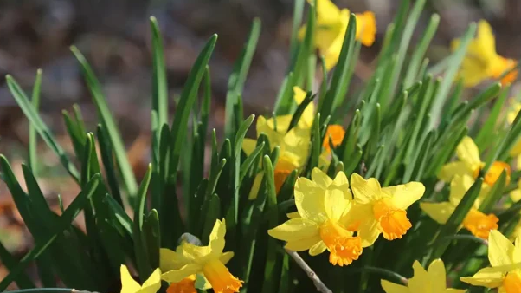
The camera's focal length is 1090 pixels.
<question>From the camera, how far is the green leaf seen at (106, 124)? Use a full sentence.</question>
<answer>The green leaf seen at (106, 124) sits 32.0 in from the camera.</answer>
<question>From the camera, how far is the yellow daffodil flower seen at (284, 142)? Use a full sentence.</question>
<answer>The yellow daffodil flower seen at (284, 142) sits 29.6 in from the camera.</answer>
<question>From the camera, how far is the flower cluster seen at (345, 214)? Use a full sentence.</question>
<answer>The flower cluster seen at (345, 214) sits 26.9 in from the camera.</answer>
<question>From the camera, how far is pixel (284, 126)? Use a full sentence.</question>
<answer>Pixel (284, 126) sits 30.4 in from the camera.</answer>
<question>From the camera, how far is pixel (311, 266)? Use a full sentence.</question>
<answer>Pixel (311, 266) sits 30.8 in from the camera.</answer>
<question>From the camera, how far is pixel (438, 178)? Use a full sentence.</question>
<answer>Pixel (438, 178) sits 31.6 in from the camera.</answer>
